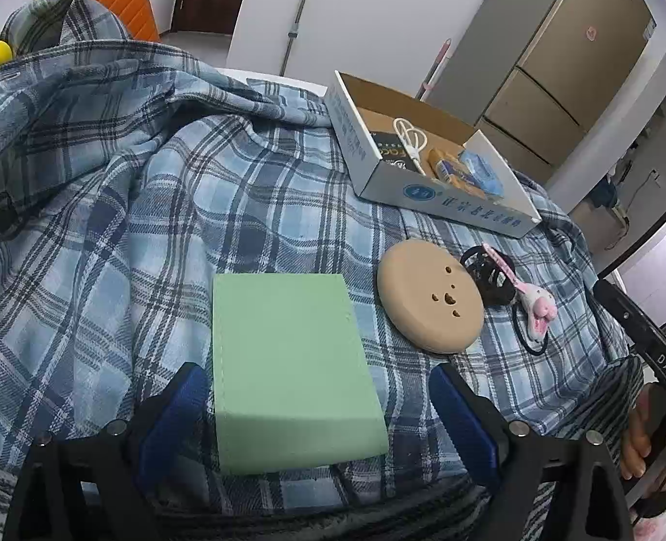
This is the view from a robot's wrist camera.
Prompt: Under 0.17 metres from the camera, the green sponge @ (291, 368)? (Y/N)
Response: Y

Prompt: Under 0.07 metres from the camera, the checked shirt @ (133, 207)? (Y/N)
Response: N

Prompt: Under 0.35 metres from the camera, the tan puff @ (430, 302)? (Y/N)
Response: Y

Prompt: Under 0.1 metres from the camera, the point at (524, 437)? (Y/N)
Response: Y

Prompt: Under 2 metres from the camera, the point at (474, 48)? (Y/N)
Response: Y

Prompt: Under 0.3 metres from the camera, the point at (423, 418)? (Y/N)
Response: Y

